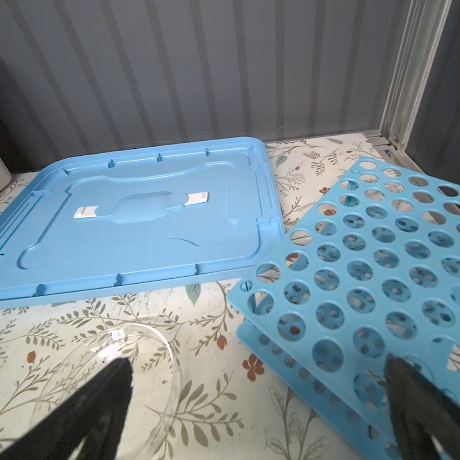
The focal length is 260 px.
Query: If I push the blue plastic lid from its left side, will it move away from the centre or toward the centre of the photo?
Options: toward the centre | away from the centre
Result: toward the centre
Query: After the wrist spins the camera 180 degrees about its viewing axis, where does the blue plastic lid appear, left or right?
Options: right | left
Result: right
